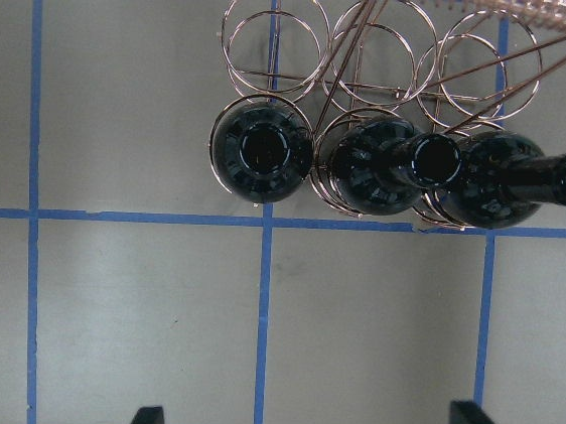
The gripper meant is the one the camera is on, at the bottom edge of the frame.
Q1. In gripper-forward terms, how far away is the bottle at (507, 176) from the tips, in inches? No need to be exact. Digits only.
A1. 6

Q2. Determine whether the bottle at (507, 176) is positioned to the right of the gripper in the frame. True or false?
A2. true

